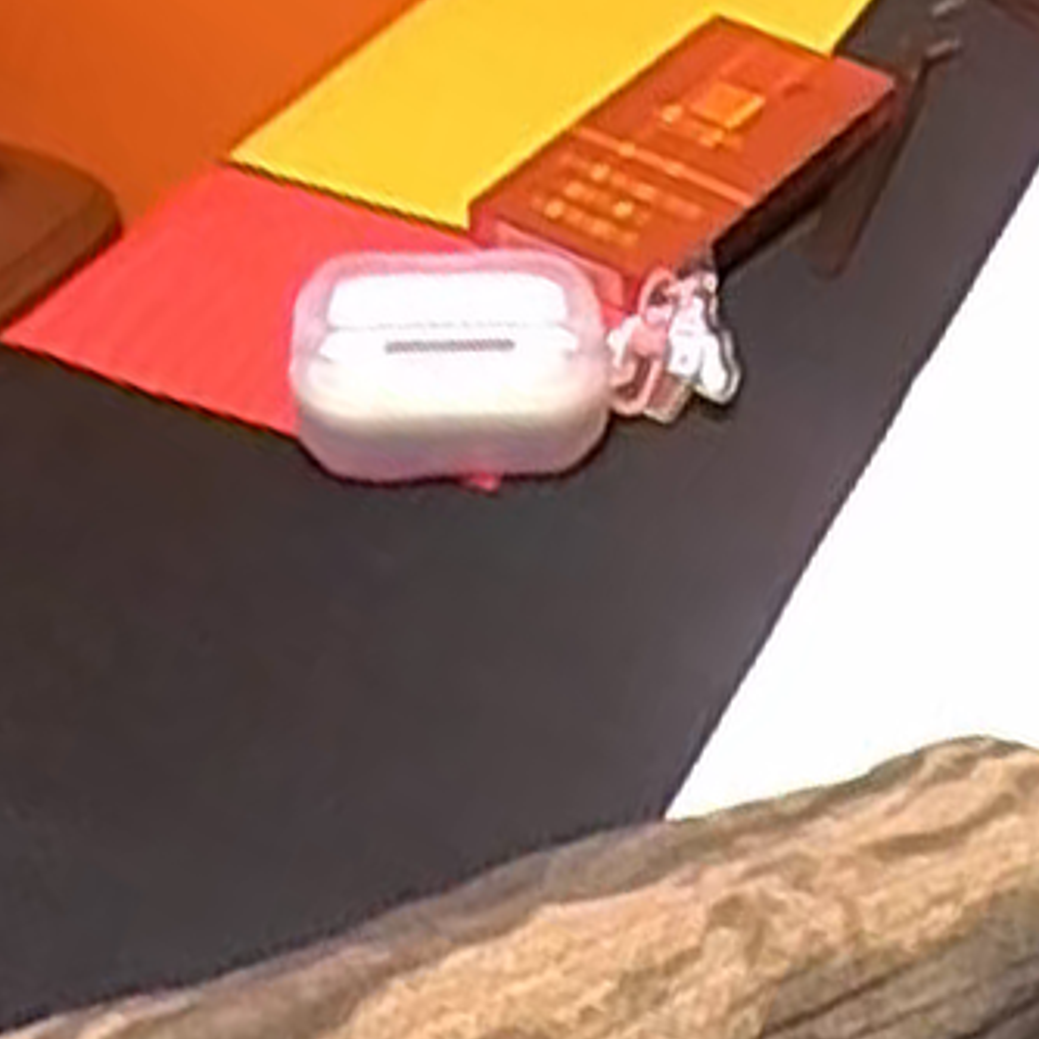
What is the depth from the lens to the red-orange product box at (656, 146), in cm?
54.7
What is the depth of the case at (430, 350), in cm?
48.5
